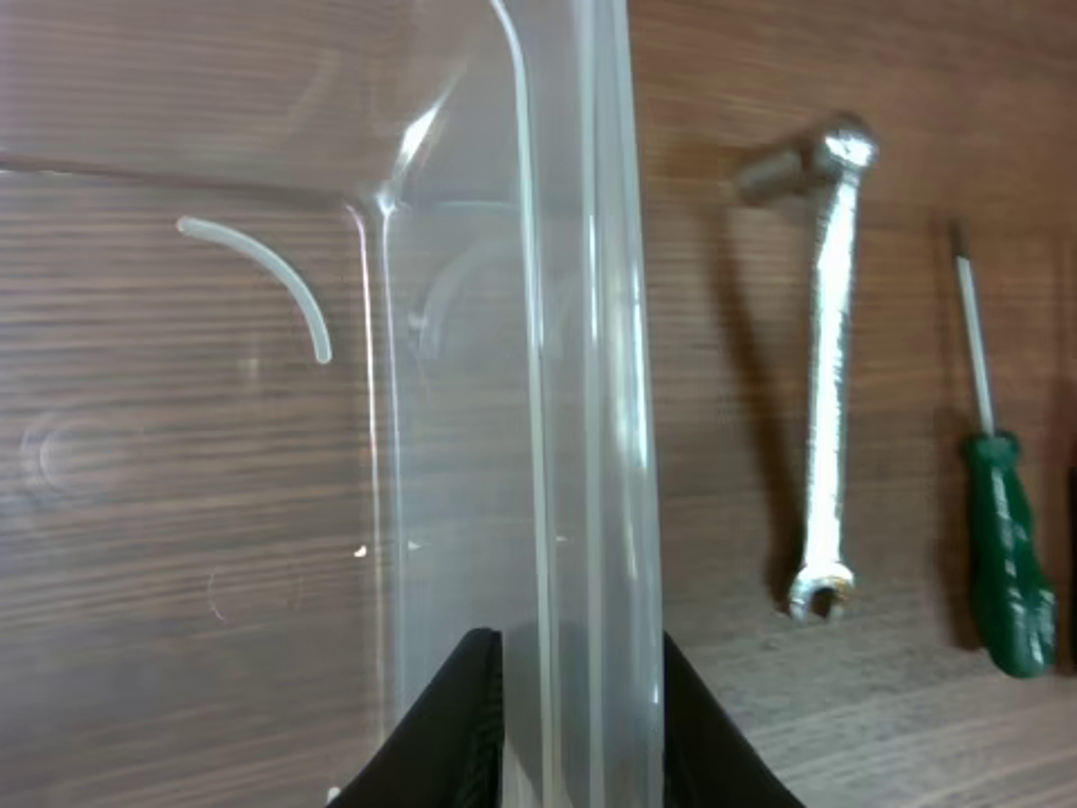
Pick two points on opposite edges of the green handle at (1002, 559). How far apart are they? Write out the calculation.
Physical size ≈ 7.0 cm
Opposite edges: (974, 439), (1031, 677)
Size in pixels = sqrt((1031 - 974)^2 + (677 - 439)^2) = 245 px
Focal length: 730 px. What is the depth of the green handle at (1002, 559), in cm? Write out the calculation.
Depth = focal length * physical size / size in pixels = 730 * 7.0 / 245 = 20.9 cm
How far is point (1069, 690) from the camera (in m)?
0.242
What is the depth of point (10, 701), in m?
0.132
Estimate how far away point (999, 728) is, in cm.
23.0
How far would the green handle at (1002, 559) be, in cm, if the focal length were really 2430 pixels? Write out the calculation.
Depth = focal length * physical size / size in pixels = 2430 * 7.0 / 245 = 69.4 cm
